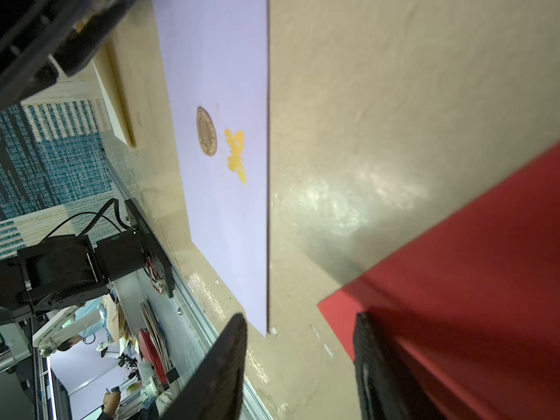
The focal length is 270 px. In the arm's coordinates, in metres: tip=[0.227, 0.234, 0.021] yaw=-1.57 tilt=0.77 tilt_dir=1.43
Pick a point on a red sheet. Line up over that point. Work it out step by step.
Red sheet: at (527, 306)
Going straight down, the gripper lands at: (334, 305)
Offset right in the image ~ 0.053 m
Offset up in the image ~ 0.039 m
Image right, in the arm's axes = (cos(yaw), sin(yaw)) = (cos(-1.57), sin(-1.57)) = (0.001, -1.000)
Image up, in the arm's axes = (-sin(yaw), cos(yaw)) = (1.000, 0.001)
Move = offset right * image right + offset up * image up = 0.053 * (0.001, -1.000) + 0.039 * (1.000, 0.001) = (0.039, -0.053) m
Goal = tip + move = (0.227, 0.234) + (0.039, -0.053) = (0.266, 0.181) m
Distance to move = sqrt(0.039**2 + (-0.053)**2) = 0.066 m
Lined up before the move (within 0.02 m)? 0.066 >= 0.02, so no
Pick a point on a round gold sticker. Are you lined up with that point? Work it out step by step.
Round gold sticker: at (207, 131)
Going straight down, the gripper lands at: (334, 305)
Offset right in the image ~ -0.093 m
Offset up in the image ~ 0.053 m
Image right, in the arm's axes = (cos(yaw), sin(yaw)) = (cos(-1.57), sin(-1.57)) = (0.001, -1.000)
Image up, in the arm's axes = (-sin(yaw), cos(yaw)) = (1.000, 0.001)
Move = offset right * image right + offset up * image up = -0.093 * (0.001, -1.000) + 0.053 * (1.000, 0.001) = (0.053, 0.093) m
Goal = tip + move = (0.227, 0.234) + (0.053, 0.093) = (0.280, 0.327) m
Distance to move = sqrt(0.053**2 + 0.093**2) = 0.107 m
Lined up (within 0.02 m)? 0.107 >= 0.02, so no
